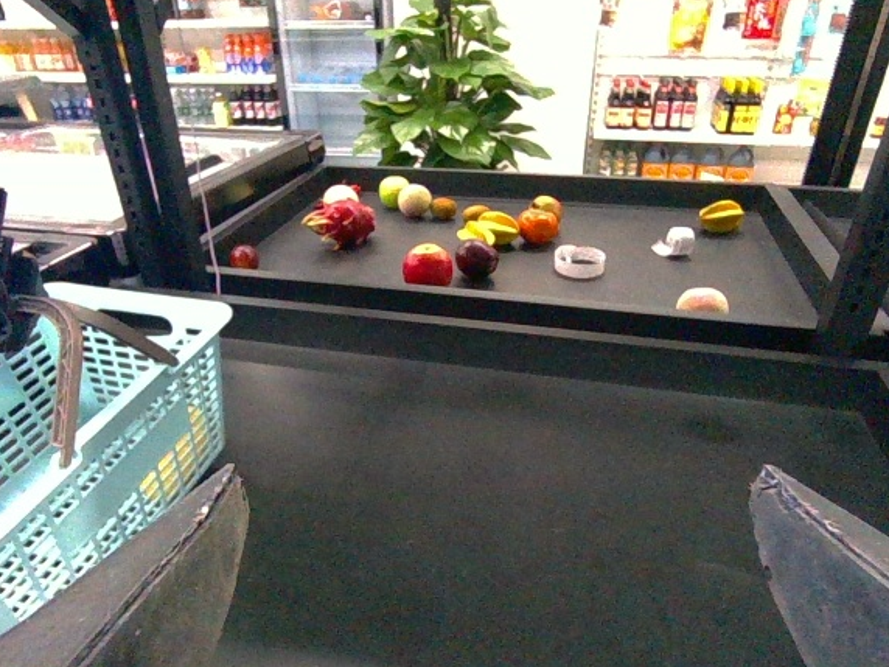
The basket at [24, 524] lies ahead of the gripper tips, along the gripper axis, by 220mm.
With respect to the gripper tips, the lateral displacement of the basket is 287mm left.
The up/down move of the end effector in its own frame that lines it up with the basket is 245mm down.
